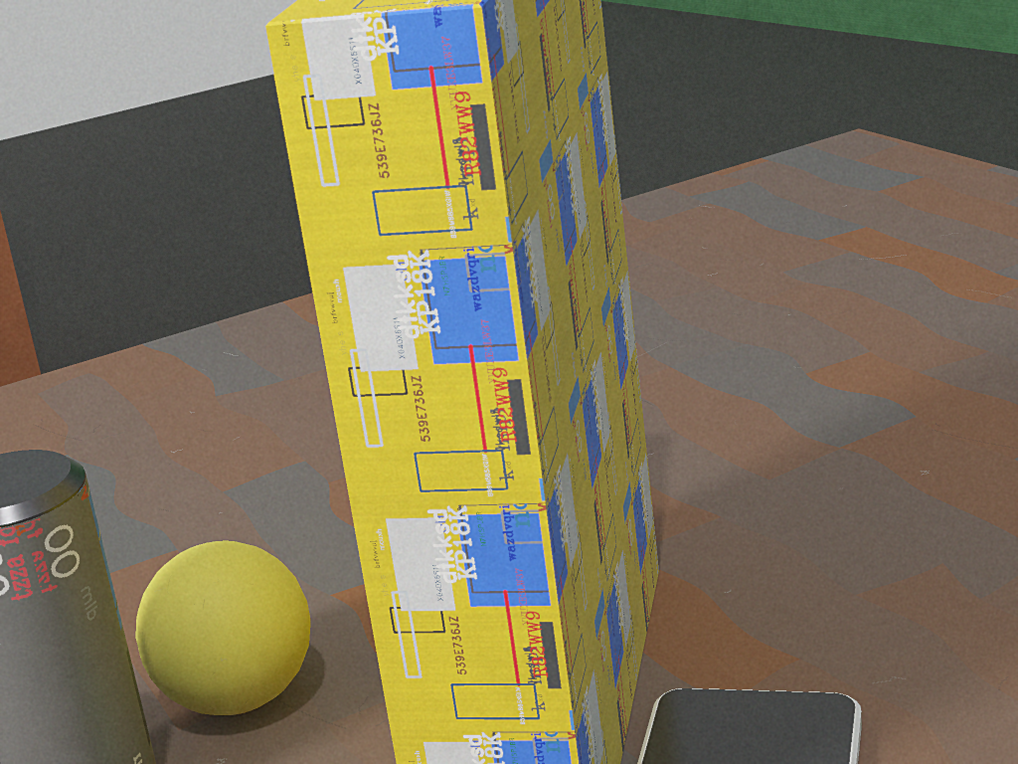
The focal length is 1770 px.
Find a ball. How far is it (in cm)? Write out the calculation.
Pixel: (223, 628)
Endpoints: (136, 628), (309, 628)
Size in the image = 309 − 136 = 173 px
Actual size ≈ 6.5 cm
Distance from the camera = focal length × actual size ÷ size in the image = 1770 × 6.5 ÷ 173 = 66.5 cm
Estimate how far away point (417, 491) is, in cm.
51.9
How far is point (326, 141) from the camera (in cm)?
47.9
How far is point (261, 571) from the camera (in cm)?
67.0
